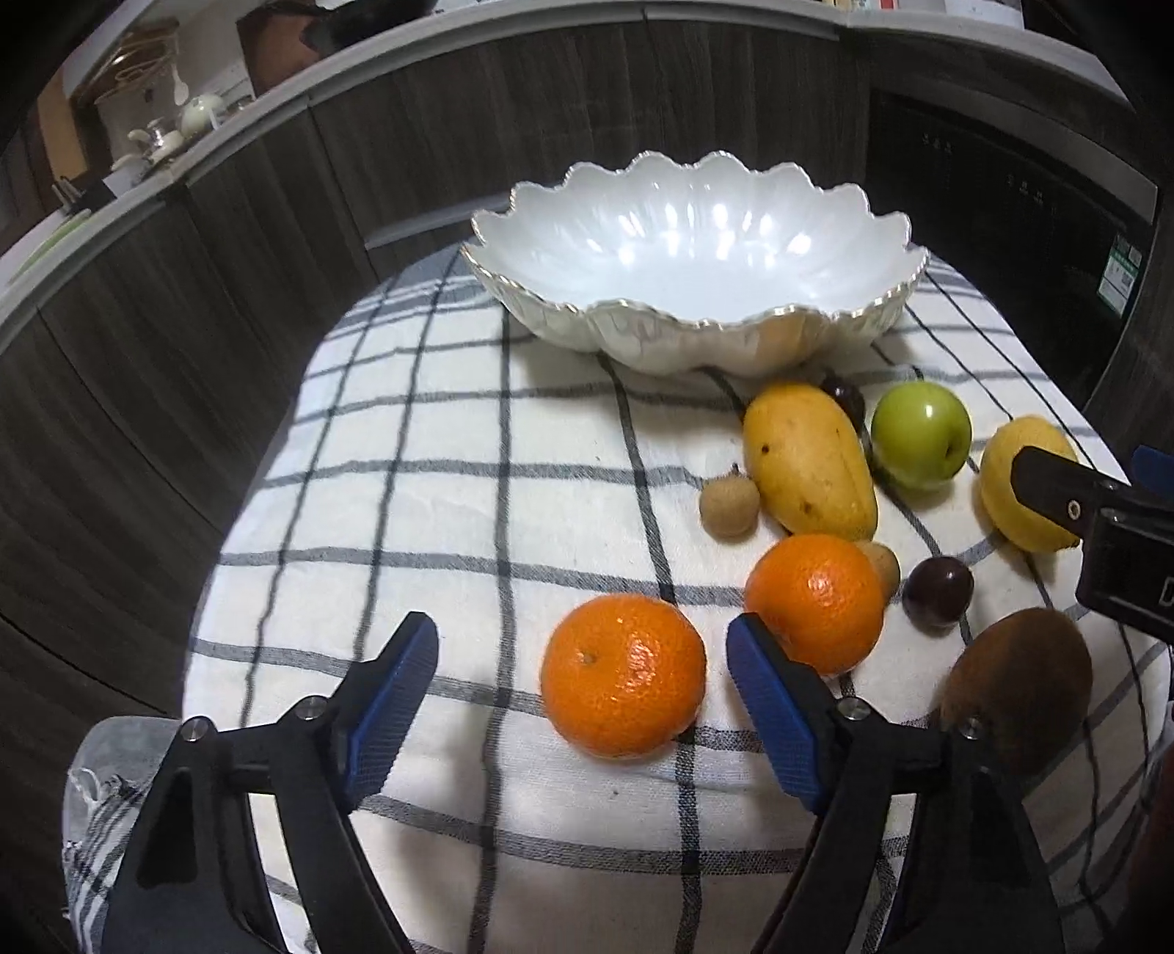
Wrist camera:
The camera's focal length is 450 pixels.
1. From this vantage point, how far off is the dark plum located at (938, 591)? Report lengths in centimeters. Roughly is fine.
Maybe 12 cm.
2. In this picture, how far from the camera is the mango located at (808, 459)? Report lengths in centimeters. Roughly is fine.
Close to 15 cm.
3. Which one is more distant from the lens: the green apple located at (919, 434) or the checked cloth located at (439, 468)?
The checked cloth sits farther back.
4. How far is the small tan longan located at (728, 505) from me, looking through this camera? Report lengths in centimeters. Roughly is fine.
Estimated at 16 cm.
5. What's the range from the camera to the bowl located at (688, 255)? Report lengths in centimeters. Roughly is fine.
I'd estimate 30 cm.
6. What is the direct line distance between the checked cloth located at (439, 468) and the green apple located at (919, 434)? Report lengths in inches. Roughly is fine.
About 8 in, straight-line.
